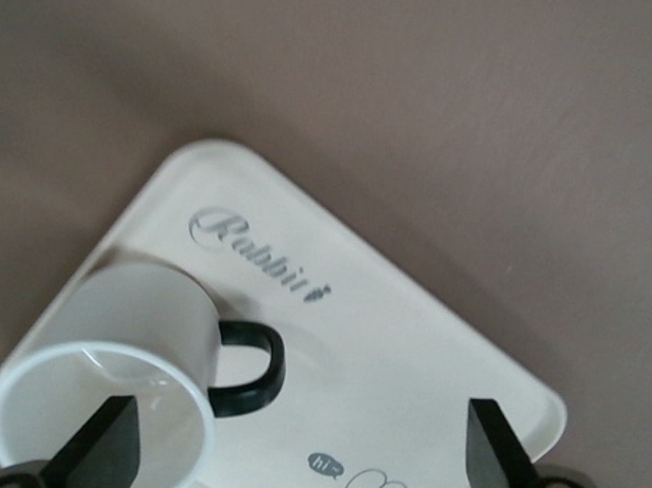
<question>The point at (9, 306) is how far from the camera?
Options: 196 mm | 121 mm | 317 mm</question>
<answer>317 mm</answer>
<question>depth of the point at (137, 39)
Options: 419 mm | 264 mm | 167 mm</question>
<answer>264 mm</answer>
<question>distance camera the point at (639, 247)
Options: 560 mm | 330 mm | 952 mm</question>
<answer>330 mm</answer>
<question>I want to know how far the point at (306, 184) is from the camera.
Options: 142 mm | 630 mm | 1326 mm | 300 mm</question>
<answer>300 mm</answer>
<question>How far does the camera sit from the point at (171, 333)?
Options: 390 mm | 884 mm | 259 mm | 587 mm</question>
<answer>259 mm</answer>
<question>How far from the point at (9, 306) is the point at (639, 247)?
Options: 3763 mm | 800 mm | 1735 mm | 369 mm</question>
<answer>369 mm</answer>
